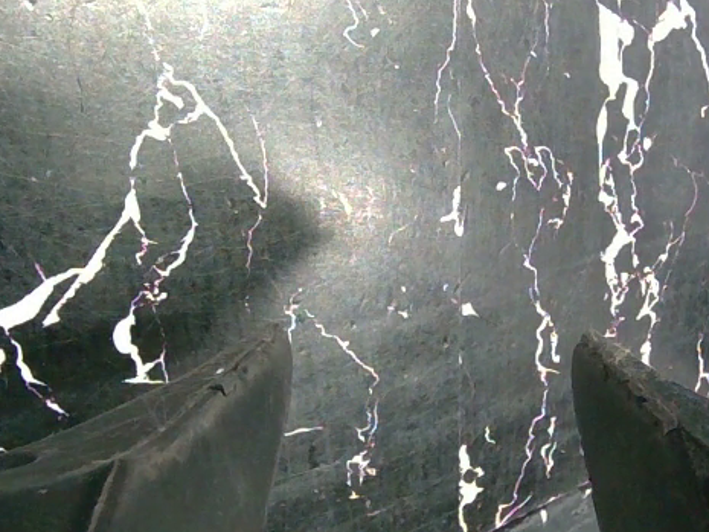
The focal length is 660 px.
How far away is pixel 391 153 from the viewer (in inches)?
7.56

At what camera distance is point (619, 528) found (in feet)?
0.345

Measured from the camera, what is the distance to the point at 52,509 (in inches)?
2.44

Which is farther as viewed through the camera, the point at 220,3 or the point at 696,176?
the point at 696,176

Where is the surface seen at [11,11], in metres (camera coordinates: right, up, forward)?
(-0.070, 0.052, 0.144)

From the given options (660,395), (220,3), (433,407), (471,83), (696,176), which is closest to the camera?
(660,395)

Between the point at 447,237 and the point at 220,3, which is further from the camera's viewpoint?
the point at 447,237

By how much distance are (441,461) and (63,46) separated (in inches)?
6.73

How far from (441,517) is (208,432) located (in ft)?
0.541

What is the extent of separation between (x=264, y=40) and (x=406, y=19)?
0.042 metres

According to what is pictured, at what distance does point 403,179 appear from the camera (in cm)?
19.6

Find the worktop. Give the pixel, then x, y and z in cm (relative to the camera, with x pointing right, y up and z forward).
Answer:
[415, 122], at (1.9, 4.2, 19.4)

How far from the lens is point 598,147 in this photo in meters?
0.229

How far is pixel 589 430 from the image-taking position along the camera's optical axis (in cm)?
12.6

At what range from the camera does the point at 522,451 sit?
0.252 m

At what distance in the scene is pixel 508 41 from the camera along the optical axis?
7.91 inches

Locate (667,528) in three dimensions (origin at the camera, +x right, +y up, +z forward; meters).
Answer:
(0.042, -0.035, 0.083)

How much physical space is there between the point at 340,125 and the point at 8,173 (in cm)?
8.0
